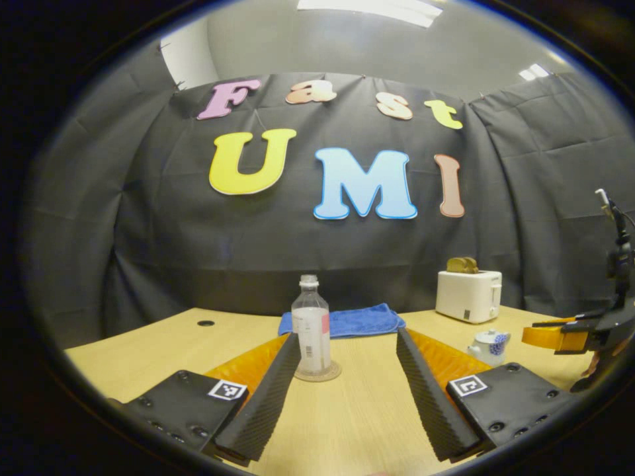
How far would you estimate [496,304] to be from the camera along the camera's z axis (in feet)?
1.379

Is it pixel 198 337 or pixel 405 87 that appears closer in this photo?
pixel 198 337

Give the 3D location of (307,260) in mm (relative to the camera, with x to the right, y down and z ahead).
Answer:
(-33, 84, 703)

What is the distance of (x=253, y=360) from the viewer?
99mm

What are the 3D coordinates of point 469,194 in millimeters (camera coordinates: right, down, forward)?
(680, -233, 755)

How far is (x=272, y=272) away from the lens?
0.698 m

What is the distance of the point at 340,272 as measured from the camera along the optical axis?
0.700m

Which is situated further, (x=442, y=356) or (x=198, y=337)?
(x=198, y=337)

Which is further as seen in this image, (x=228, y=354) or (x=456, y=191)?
(x=456, y=191)

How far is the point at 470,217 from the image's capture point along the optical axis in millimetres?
742

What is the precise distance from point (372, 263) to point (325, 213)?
0.254 meters

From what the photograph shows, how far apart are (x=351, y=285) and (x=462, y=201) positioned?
24.72 inches

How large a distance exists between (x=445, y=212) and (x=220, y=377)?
892 mm

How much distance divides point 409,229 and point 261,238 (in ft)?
1.745

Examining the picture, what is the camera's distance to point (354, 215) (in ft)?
2.373

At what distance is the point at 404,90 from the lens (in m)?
0.830

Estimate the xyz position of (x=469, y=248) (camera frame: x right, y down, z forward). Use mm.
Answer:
(642, 47, 726)

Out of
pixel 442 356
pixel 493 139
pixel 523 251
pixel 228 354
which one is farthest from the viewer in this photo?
pixel 493 139

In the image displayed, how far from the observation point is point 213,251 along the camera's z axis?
27.67 inches

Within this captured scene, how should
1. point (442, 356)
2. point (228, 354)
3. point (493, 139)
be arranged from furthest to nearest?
point (493, 139) > point (228, 354) > point (442, 356)

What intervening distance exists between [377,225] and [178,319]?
0.802 meters

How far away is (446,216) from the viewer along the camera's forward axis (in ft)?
2.415

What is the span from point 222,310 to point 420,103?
4.744 ft
